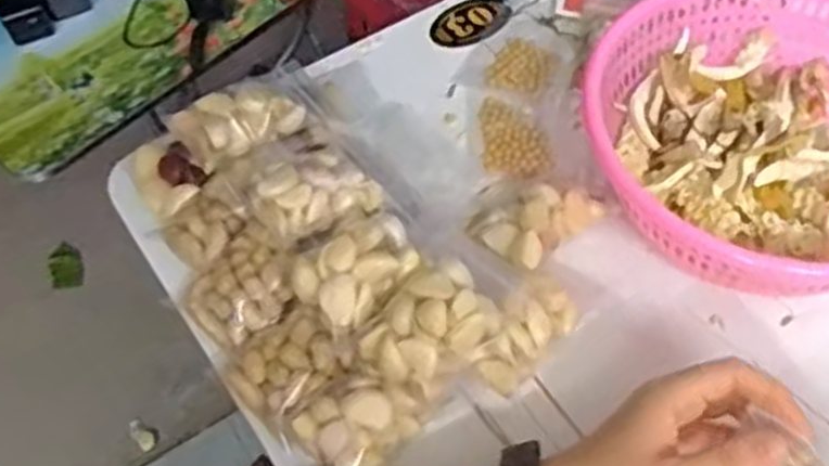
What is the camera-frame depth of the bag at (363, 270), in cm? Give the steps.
Opposite edges: (304, 305), (399, 219)
Real span across the line of sight: about 7.8 cm
Apparent span = sqrt((399 - 304)^2 + (305 - 219)^2) = 128 px
Focal length: about 870 px
Distance from the camera = focal length * real span / apparent span = 870 * 7.8 / 128 = 53.0 cm
